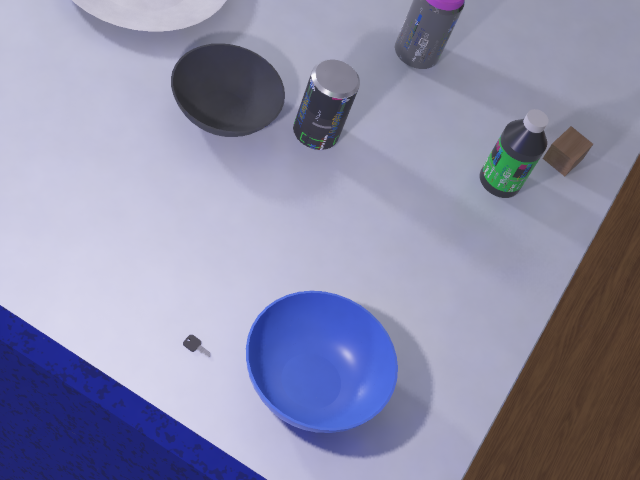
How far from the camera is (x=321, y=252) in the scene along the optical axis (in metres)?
1.593

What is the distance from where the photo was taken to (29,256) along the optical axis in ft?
4.883

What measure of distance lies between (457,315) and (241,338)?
0.292m

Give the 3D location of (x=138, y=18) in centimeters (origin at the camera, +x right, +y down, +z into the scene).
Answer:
(-25.7, -31.4, 172.6)

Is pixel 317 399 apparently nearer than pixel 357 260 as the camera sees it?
Yes

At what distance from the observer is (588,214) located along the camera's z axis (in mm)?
1737

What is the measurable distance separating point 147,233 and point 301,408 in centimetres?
30.1

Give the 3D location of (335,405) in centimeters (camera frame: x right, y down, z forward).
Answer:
(1.9, 20.0, 146.9)

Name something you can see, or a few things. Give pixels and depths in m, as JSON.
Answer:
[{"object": "block", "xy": [567, 151], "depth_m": 1.744}, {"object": "key", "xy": [195, 345], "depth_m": 1.471}]

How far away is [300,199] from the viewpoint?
163.2 centimetres

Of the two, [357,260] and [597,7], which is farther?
[597,7]

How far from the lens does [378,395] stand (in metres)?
1.454

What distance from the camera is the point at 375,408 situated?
1.433 m

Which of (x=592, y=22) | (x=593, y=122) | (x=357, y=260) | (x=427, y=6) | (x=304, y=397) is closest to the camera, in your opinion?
(x=304, y=397)

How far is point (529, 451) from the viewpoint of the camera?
2.507 metres

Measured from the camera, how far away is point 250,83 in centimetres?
170.1

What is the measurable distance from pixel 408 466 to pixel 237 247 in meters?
0.355

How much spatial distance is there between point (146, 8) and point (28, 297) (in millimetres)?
506
